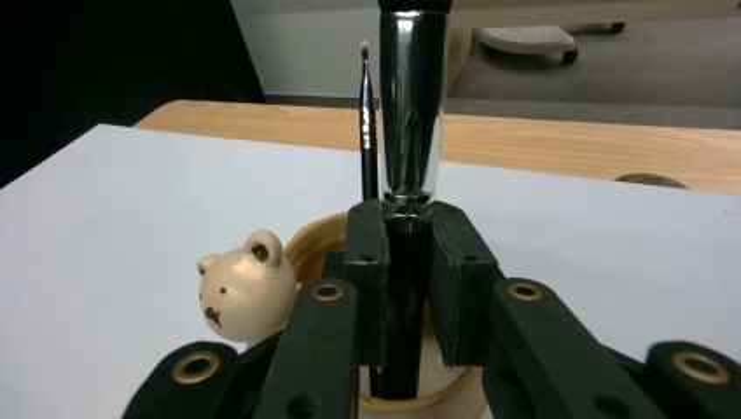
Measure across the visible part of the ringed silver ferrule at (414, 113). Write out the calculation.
Real size ≈ 1.3 cm
Endpoints: (381, 113), (441, 113)
Size in the image = 441 - 381 = 60 px
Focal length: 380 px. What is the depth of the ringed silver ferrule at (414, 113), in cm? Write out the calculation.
Depth = focal length · real size / size in the image = 380 · 1.3 / 60 = 8.2 cm
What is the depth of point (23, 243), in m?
0.305
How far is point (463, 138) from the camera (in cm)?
32.6
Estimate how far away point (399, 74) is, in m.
0.081
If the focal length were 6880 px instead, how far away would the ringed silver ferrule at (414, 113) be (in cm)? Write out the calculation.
Depth = focal length · real size / size in the image = 6880 · 1.3 / 60 = 149.1 cm
